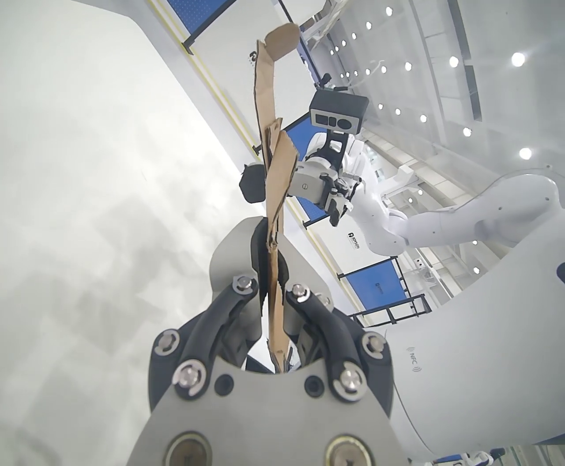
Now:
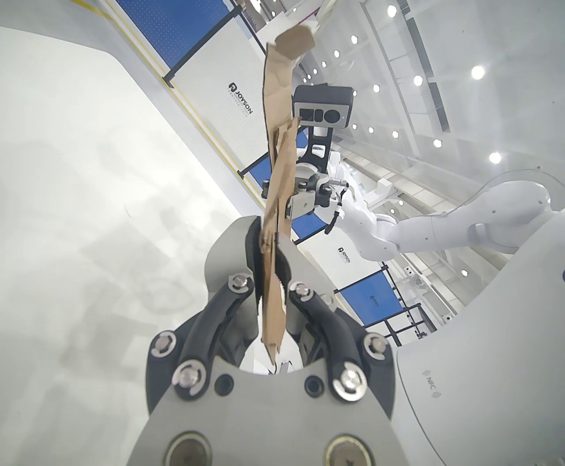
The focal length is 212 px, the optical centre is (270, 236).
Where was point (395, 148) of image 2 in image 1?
[421, 133]
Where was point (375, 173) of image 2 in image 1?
[397, 158]
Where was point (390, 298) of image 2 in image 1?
[396, 288]
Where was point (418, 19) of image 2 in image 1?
out of view
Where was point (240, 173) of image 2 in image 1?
[255, 148]
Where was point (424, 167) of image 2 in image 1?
[449, 156]
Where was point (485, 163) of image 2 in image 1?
[515, 159]
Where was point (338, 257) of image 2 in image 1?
[348, 242]
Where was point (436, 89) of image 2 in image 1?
[472, 73]
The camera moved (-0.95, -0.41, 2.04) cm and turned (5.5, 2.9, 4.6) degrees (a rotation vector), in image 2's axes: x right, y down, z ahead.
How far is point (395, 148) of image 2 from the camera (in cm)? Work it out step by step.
In image 1: (421, 133)
Lens distortion: too large to triangulate
Depth ≈ 617.6 cm
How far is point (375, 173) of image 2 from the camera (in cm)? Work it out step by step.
In image 1: (397, 158)
Lens distortion: small
Corrected for the turn = (397, 158) rotated by (-5.5, -2.9, -4.6) degrees = (374, 173)
Shift in x = 374 − 375 = -1 px, too small to triangulate
Depth ≈ 657.8 cm
